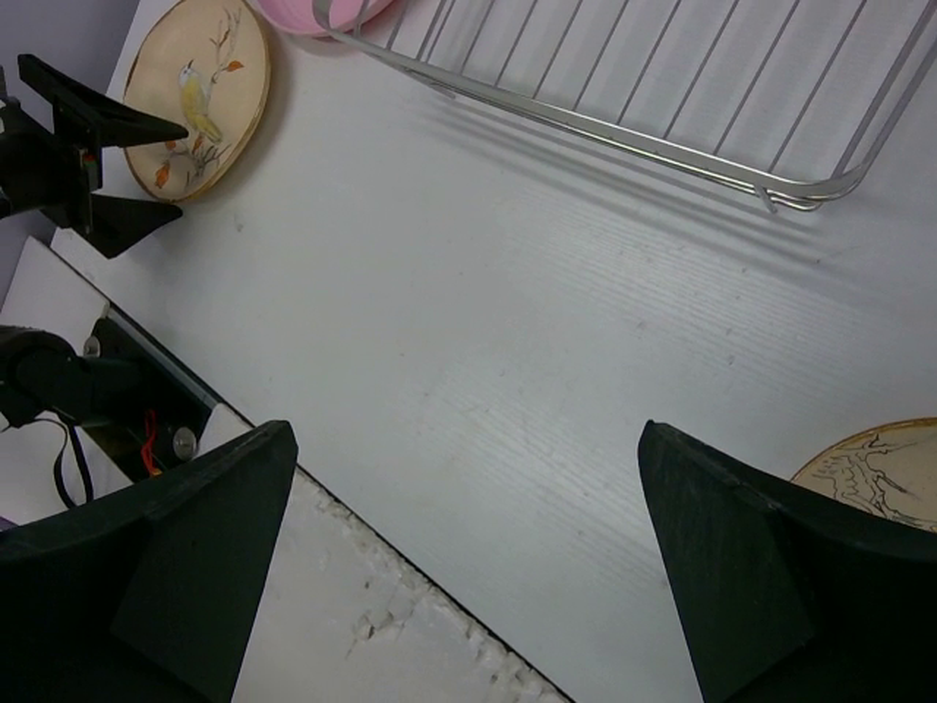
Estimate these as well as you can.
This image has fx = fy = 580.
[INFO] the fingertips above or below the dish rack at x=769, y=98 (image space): below
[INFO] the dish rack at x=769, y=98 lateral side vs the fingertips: right
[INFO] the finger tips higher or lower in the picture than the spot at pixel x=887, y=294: lower
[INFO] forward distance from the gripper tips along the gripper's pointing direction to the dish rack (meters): 0.23
